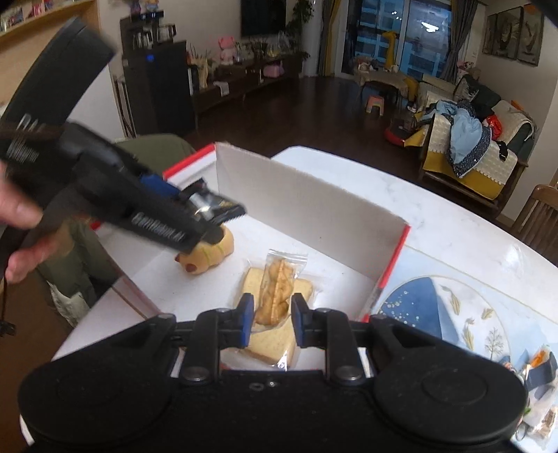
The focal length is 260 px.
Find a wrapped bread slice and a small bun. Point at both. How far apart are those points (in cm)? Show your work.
Wrapped bread slice: at (270, 345), depth ≈ 24.2 cm
Small bun: at (209, 254), depth ≈ 30.5 cm
Offset in the image plane ≈ 11.3 cm
Depth offset = 30.5 − 24.2 = 6.3 cm
Total distance = √(offset in the image plane² + depth offset²) = √(11.3² + 6.3²) = 12.9 cm
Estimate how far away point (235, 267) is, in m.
0.333
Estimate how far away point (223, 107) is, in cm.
263.2
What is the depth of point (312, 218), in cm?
32.7
